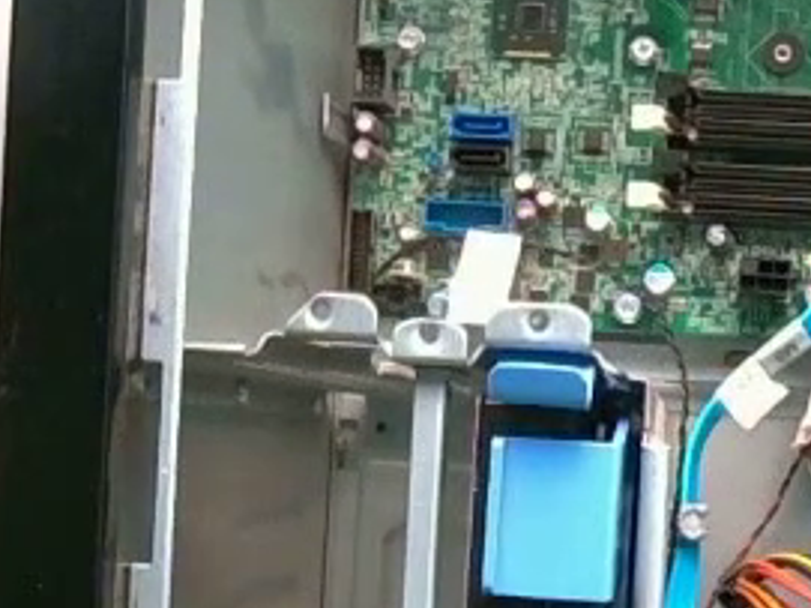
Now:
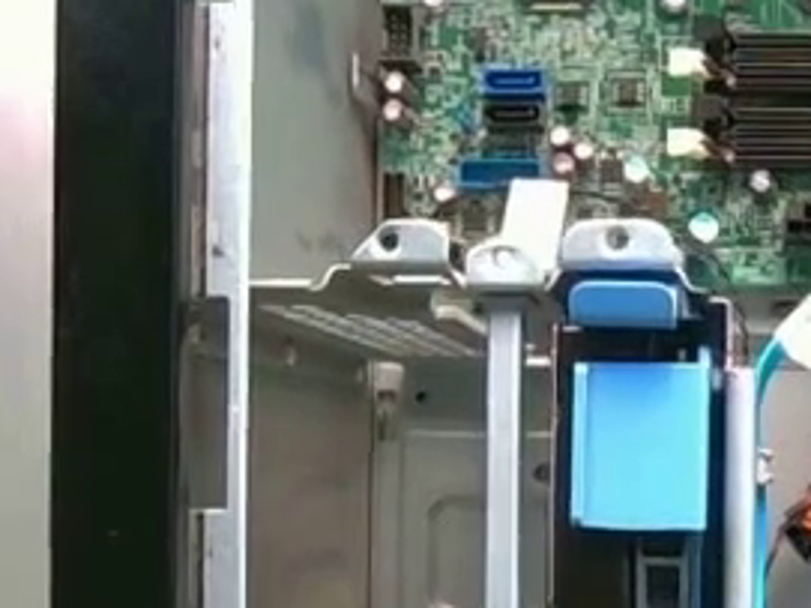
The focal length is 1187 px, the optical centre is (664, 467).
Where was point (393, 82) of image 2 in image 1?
[364, 122]
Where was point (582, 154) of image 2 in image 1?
[544, 201]
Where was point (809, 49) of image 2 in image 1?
[771, 108]
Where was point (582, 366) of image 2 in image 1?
[499, 440]
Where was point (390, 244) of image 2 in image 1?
[324, 314]
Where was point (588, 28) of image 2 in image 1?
[557, 76]
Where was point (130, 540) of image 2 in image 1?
[56, 591]
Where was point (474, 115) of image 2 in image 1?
[442, 156]
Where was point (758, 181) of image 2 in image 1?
[714, 234]
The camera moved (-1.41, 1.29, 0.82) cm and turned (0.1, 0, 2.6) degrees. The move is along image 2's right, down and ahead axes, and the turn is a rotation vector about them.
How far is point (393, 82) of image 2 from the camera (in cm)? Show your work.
Same point in image 1: (364, 122)
Lens distortion: small
Without the rotation = (364, 122) rotated by (-0.1, 0, -2.6) degrees = (349, 138)
Parallax in y = 138 - 82 = 56 px
Pixels from centre = 138 - 467 = -329 px
Depth = (focal length * move down - pixels from centre * move ahead) / parallax = (1187 * 1.29 - (-329) * 0.82) / 56 = (1531.23 - (-269.78)) / 56 = 1801.01 / 56 = 32.2 cm
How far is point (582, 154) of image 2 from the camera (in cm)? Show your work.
Same point in image 1: (544, 201)
Lens distortion: small
Without the rotation = (544, 201) rotated by (-0.1, 0, -2.6) degrees = (532, 209)
Parallax in y = 209 - 154 = 55 px
Pixels from centre = 209 - 467 = -258 px
Depth = (focal length * move down - pixels from centre * move ahead) / parallax = (1187 * 1.29 - (-258) * 0.82) / 55 = (1531.23 - (-211.56)) / 55 = 1742.79 / 55 = 31.7 cm
